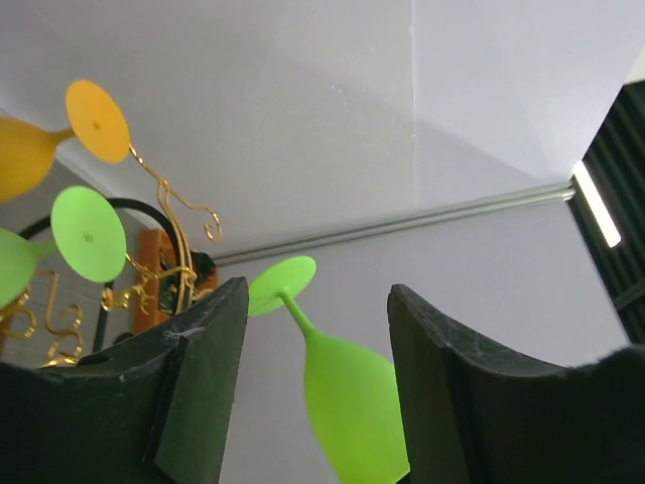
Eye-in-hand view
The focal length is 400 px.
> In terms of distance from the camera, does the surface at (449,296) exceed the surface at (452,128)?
Yes
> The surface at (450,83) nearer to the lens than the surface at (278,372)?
Yes
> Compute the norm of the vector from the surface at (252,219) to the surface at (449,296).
Approx. 484 mm
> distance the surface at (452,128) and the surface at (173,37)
Approx. 480 mm
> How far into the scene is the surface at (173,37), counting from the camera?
Approx. 501 mm
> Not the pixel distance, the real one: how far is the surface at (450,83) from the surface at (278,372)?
Approx. 691 mm
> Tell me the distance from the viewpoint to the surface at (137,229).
Approx. 799 mm
